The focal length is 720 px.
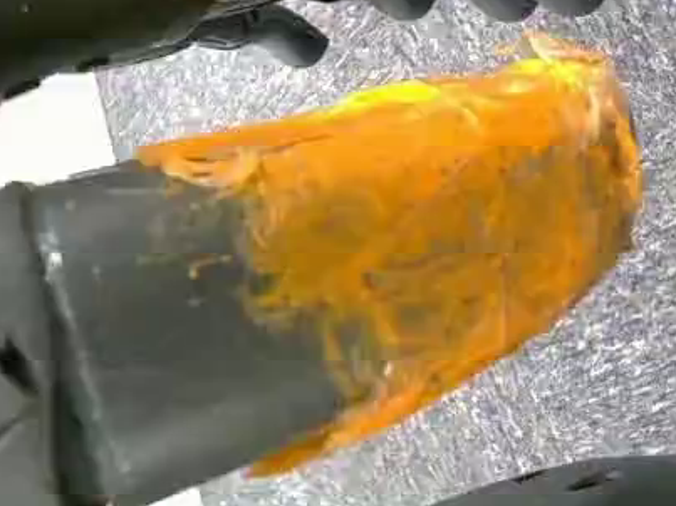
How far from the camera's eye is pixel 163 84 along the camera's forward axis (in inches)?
36.58

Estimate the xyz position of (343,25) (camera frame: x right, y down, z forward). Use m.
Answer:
(0.006, -0.219, 0.681)

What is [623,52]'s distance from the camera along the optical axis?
18.97 inches

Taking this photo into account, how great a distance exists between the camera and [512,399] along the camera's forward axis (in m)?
0.599

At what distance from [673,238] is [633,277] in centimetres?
4.2

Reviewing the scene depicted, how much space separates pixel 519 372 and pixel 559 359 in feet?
0.139

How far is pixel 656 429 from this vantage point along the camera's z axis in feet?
1.650

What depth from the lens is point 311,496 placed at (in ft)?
2.746

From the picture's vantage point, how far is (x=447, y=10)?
1.927 feet

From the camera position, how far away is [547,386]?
0.569 meters

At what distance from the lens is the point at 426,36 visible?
0.604m

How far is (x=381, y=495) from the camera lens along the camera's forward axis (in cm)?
74.3

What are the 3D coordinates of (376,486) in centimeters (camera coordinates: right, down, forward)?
(4.1, 23.7, 74.8)

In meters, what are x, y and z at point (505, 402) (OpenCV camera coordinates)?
(0.142, 0.126, 0.603)
